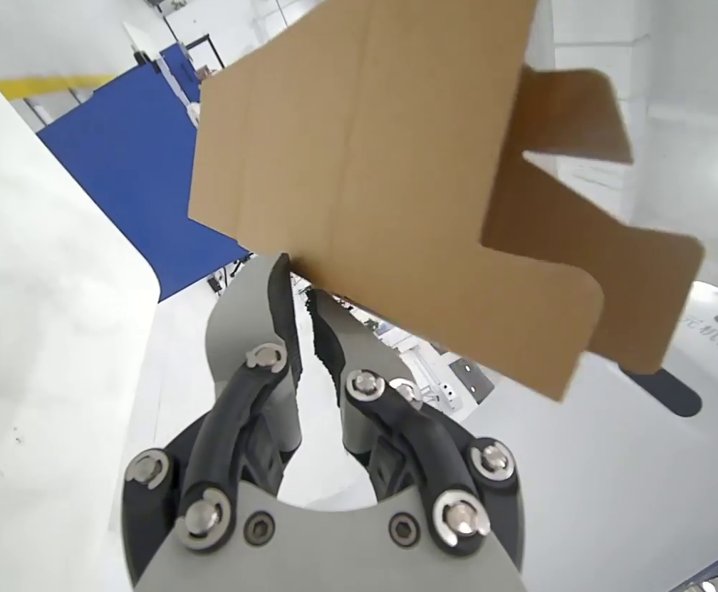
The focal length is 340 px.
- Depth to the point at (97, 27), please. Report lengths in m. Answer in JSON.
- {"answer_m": 3.234}
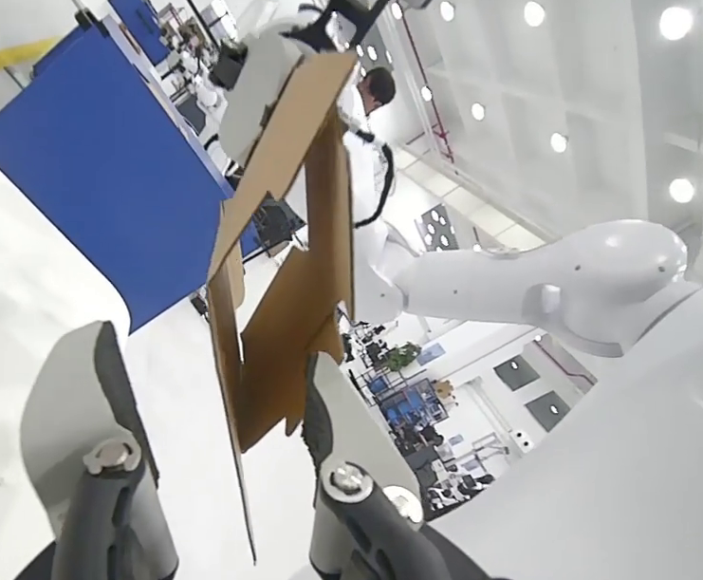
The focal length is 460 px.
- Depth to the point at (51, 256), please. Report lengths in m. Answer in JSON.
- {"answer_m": 0.485}
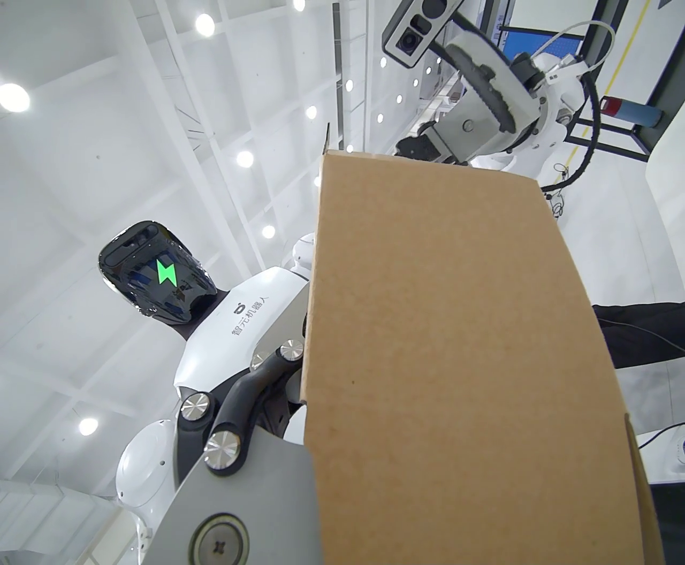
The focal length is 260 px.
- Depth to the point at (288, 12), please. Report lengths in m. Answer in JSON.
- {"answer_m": 3.577}
